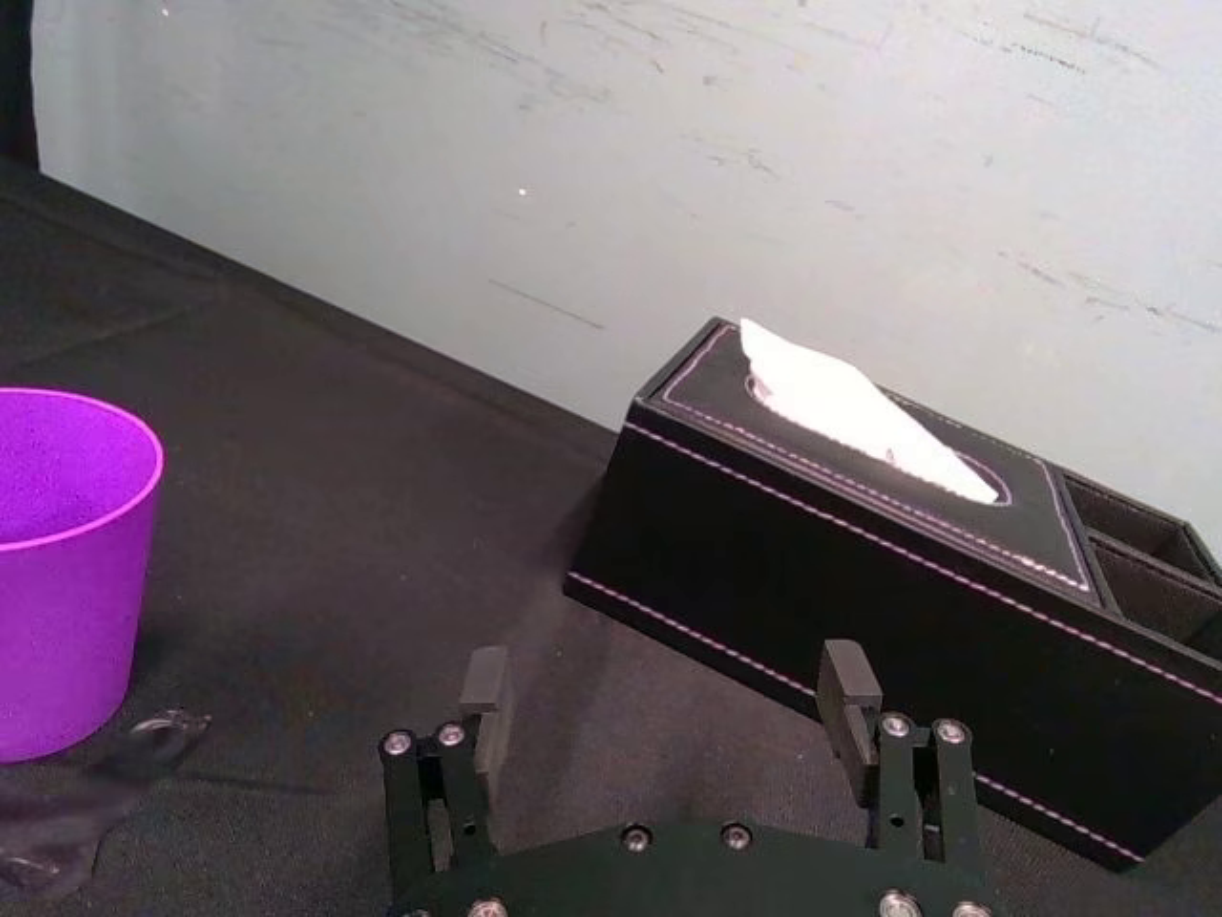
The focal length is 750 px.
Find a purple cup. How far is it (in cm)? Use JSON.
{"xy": [83, 463], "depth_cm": 20.6}
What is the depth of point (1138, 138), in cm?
50.5
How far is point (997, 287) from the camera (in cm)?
56.9
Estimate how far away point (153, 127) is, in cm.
77.3
